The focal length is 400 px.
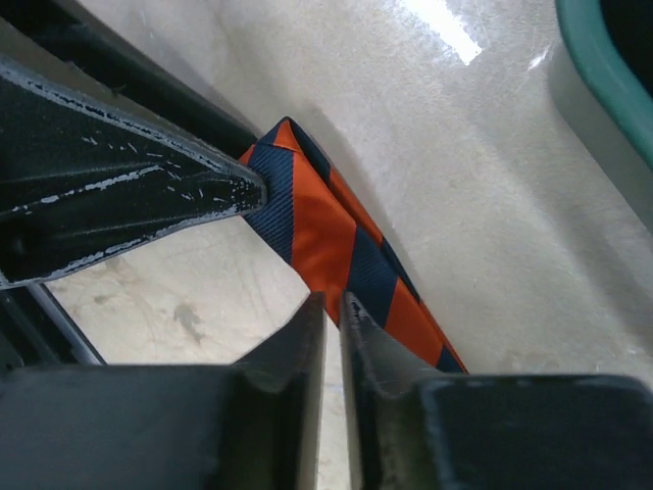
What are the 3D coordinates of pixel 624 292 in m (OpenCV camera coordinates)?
(0.101, 0.014, 0.137)

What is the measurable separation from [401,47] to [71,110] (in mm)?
108

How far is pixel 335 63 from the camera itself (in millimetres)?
154

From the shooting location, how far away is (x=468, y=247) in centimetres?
15.2

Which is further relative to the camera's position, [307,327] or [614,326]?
[614,326]

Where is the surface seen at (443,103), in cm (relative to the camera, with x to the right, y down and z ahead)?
(3.9, -5.3, 14.4)

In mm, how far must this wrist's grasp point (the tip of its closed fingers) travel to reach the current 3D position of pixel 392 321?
26

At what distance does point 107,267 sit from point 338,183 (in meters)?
0.144

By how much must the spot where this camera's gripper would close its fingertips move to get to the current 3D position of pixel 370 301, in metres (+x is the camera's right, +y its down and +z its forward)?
(0.015, 0.001, 0.005)

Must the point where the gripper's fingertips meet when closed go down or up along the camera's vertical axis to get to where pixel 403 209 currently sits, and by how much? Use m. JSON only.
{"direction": "up", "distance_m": 0.034}

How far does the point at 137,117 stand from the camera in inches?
4.18

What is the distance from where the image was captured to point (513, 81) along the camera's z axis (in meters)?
0.135

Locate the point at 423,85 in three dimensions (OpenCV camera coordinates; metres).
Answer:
(0.032, -0.060, 0.145)

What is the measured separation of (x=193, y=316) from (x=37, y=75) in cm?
13.8

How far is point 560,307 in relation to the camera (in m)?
0.146

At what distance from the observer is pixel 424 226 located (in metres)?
0.156

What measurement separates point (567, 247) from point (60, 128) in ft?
0.524

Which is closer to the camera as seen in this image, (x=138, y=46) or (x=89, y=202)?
(x=89, y=202)

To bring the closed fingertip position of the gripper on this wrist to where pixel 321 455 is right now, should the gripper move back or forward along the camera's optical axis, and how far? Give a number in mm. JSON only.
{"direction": "forward", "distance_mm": 47}

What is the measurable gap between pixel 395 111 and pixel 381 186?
2.8 cm

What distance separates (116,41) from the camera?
0.123 m

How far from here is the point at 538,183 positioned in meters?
0.139

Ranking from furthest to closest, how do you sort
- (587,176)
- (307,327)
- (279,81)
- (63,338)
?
(63,338)
(279,81)
(587,176)
(307,327)

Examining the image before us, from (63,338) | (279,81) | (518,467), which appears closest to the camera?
(518,467)

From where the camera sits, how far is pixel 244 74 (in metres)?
0.167

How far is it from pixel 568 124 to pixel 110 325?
0.793ft

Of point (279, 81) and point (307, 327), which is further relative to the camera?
point (279, 81)
